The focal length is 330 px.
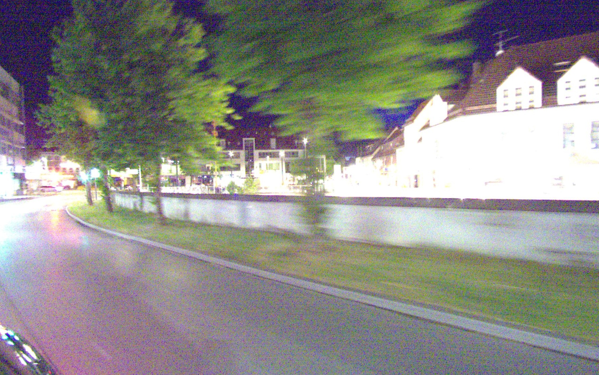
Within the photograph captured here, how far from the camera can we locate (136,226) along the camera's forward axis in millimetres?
12632

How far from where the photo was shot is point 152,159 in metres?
10.6

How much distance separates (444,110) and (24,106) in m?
57.4

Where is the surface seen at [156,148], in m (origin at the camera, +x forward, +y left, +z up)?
(10.53, 4.57, 1.20)

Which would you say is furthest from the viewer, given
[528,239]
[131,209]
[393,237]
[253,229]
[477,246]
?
[131,209]

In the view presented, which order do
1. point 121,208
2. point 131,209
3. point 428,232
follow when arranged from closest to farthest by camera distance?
1. point 428,232
2. point 131,209
3. point 121,208

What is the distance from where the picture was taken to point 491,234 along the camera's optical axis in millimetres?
5758

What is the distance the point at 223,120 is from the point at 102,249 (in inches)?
233

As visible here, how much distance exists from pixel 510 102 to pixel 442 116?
20.4ft

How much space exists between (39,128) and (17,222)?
7801 mm

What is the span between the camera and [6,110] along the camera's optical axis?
4177cm

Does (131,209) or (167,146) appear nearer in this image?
(167,146)

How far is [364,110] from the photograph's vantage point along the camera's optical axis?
25.3 ft

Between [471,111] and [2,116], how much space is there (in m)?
54.6

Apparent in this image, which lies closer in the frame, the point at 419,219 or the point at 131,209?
the point at 419,219

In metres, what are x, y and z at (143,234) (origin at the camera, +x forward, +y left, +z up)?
(10.58, 4.98, -1.45)

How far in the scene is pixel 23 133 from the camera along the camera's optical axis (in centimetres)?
4851

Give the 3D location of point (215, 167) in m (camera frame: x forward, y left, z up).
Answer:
(11.20, 2.83, 0.67)

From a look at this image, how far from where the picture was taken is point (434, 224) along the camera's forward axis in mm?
6351

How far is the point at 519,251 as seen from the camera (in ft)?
18.1

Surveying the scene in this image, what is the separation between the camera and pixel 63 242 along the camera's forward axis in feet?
31.3

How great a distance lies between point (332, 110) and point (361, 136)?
3.56 ft

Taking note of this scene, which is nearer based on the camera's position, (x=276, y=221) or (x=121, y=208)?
(x=276, y=221)
